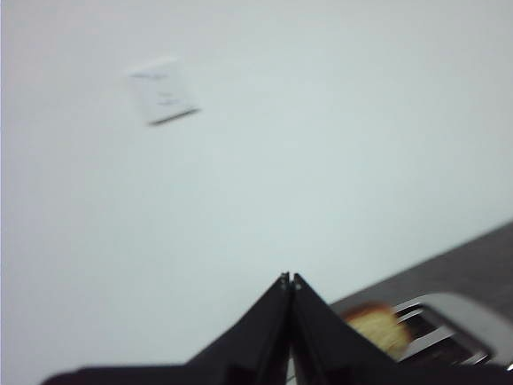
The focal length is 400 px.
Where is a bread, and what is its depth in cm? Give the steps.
Location: (375, 320)
Endpoints: (357, 307), (406, 344)
Span in the image = √((406 - 357)² + (344 - 307)²) = 61 px
Real span ≈ 6.3 cm
Depth = focal length × real span / span in the image = 400 × 6.3 / 61 = 41.3 cm
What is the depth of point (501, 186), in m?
0.966
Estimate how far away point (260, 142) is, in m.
0.795
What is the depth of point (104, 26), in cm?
69.8
